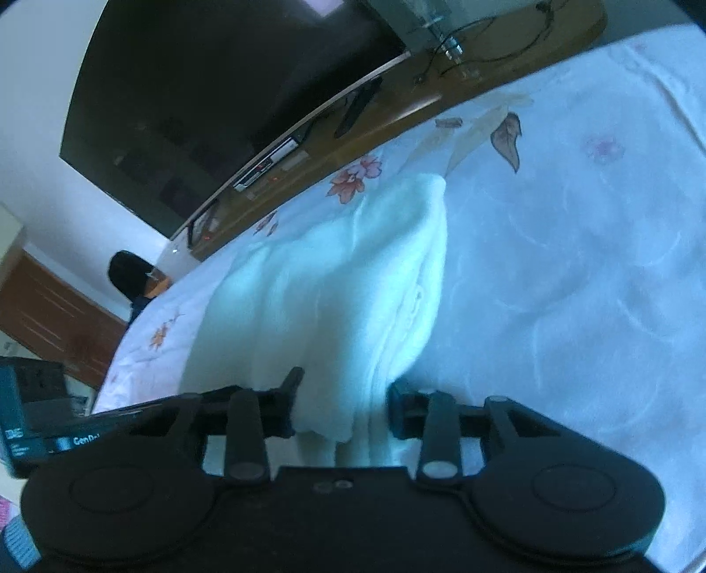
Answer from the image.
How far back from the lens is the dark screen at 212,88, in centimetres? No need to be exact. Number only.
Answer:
68
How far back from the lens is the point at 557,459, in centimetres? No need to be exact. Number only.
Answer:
5
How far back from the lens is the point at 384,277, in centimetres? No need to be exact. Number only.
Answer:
14
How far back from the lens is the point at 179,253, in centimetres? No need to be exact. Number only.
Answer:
131
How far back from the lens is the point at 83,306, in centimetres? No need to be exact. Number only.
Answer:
263
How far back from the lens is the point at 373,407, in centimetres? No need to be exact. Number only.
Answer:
11
